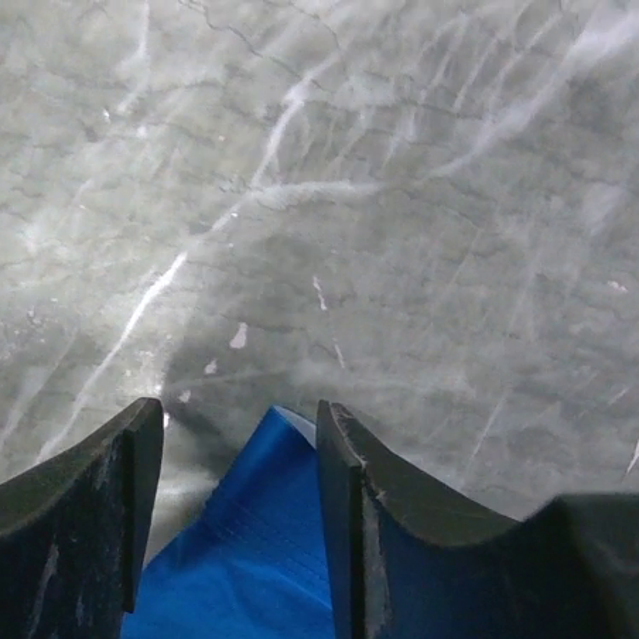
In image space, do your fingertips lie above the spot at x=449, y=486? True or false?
True
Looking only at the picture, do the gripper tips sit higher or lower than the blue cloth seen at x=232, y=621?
Higher
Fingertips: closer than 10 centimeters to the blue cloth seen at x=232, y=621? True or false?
True
